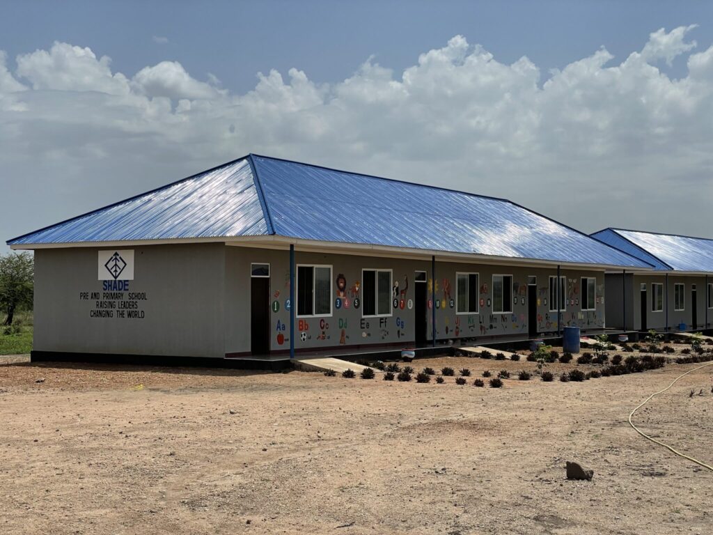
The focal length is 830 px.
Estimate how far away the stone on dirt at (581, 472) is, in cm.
753.9
